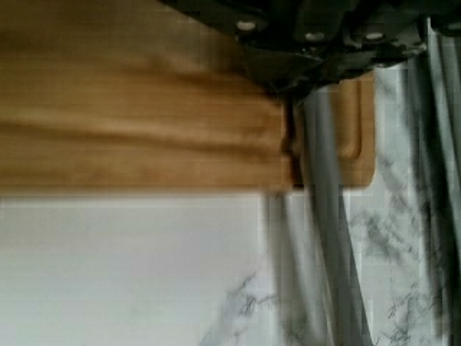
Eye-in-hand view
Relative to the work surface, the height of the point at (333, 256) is 3 centimetres.
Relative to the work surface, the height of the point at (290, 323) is 0 centimetres.
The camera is 14 centimetres above the work surface.
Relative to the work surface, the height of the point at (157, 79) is 2 centimetres.
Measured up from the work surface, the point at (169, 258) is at 0 centimetres.
